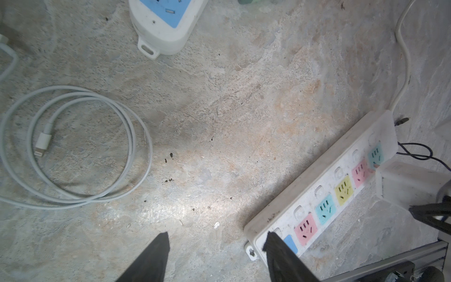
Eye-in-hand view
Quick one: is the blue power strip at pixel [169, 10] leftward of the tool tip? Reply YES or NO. YES
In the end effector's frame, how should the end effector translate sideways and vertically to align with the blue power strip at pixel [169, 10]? Aligning the claw with the blue power strip at pixel [169, 10] in the gripper's own frame takes 0.041 metres left and 0.125 metres up.
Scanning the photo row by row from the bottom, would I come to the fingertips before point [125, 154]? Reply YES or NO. YES.
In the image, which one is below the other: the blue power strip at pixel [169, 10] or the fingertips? The fingertips appear below the blue power strip at pixel [169, 10] in the image.
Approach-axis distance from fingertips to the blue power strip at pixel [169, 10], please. The blue power strip at pixel [169, 10] is 0.106 metres ahead.
